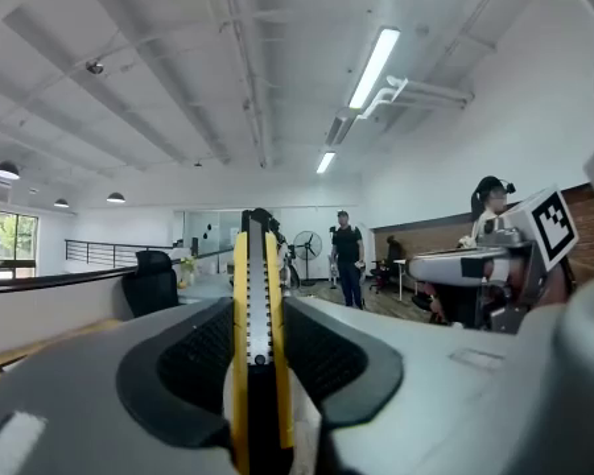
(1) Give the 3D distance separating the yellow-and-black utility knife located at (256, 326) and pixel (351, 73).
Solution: 335 centimetres.
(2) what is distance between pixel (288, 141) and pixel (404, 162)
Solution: 272 centimetres.
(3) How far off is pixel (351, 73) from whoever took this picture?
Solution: 230 centimetres.
